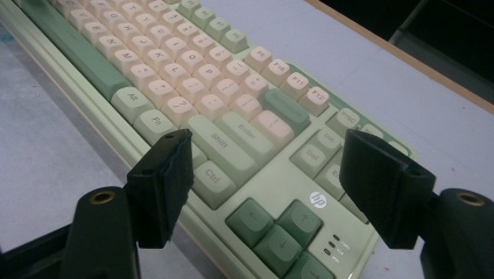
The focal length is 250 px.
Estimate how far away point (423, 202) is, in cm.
6.9
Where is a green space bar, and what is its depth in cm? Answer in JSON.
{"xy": [101, 73], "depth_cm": 15.8}
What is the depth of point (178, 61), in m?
0.187
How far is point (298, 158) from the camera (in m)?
0.156
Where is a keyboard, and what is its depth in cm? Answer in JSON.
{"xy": [153, 64], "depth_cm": 17.7}
